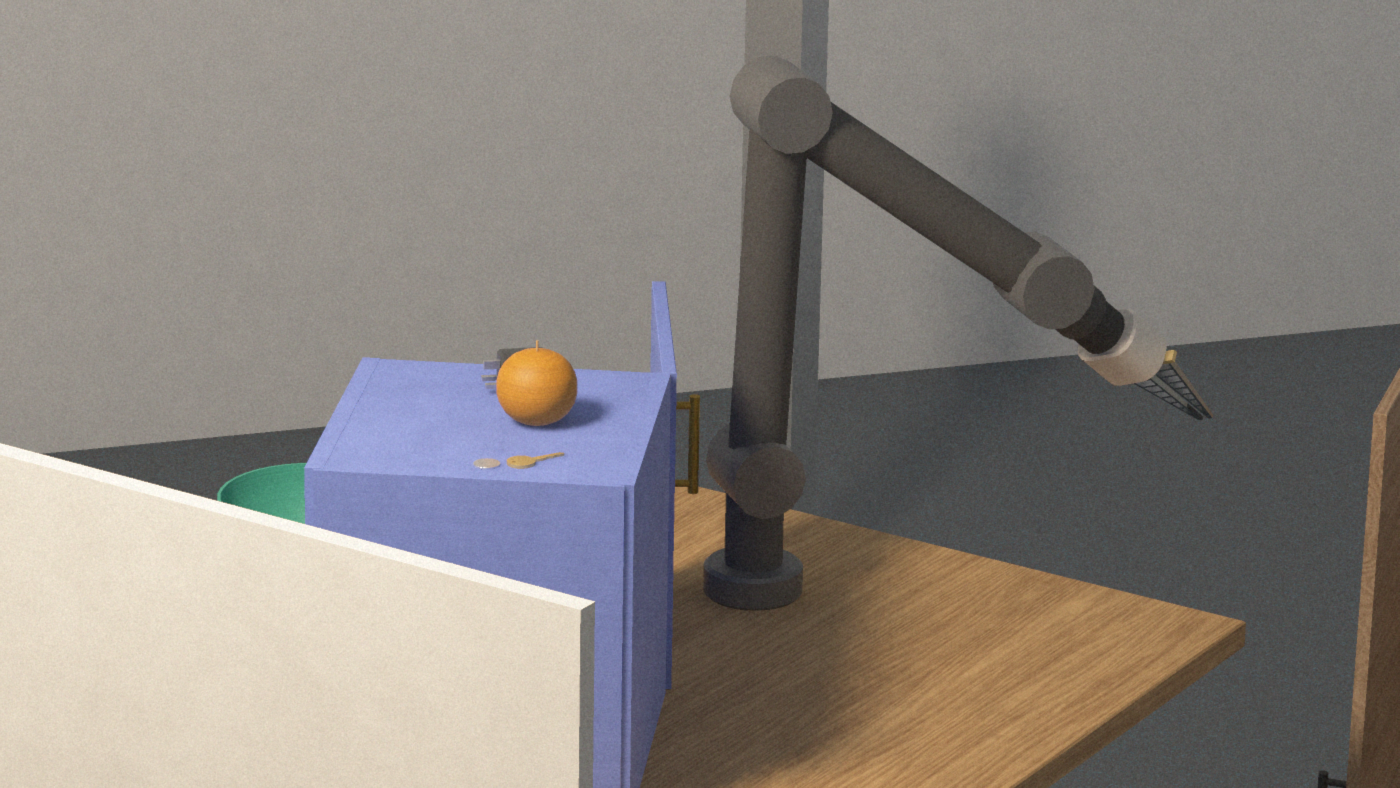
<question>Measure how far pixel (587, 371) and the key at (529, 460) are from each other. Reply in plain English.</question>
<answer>My estimate is 0.8 ft.</answer>
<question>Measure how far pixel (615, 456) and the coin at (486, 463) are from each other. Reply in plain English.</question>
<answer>My estimate is 0.4 ft.</answer>
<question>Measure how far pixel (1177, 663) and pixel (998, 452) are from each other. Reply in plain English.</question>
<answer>My estimate is 9.3 ft.</answer>
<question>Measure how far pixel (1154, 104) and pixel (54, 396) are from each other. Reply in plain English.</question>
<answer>My estimate is 6.4 ft.</answer>
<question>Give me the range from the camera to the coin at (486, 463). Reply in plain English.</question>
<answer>That's 13.1 ft.</answer>
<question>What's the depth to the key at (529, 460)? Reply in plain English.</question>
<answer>The key at (529, 460) sits about 13.1 ft away.</answer>
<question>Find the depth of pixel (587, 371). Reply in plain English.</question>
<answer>Close to 13.9 ft.</answer>
